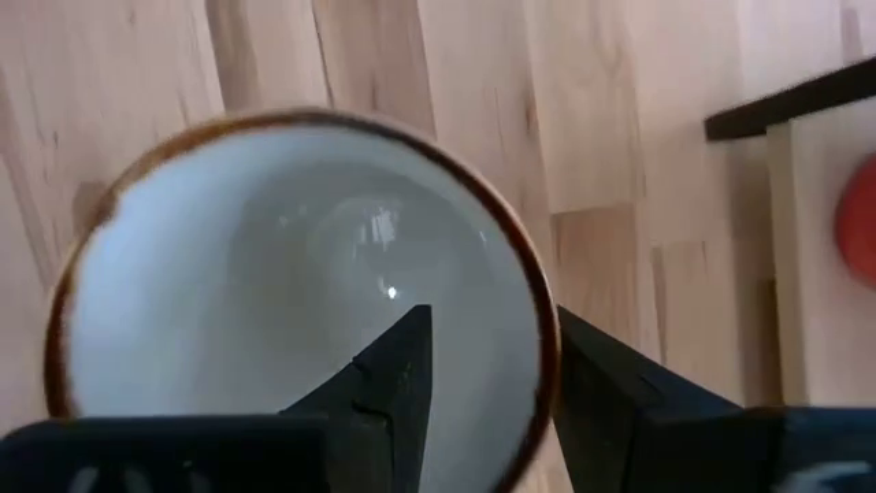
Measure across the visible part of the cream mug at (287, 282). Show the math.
Actual size ≈ 8.8 cm
Opposite edges: (79, 240), (557, 337)
Size in pixels = √((557 - 79)² + (337 - 240)²) = 488 px
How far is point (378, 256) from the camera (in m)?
0.17
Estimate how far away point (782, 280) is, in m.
0.16
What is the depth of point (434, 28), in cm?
18.6
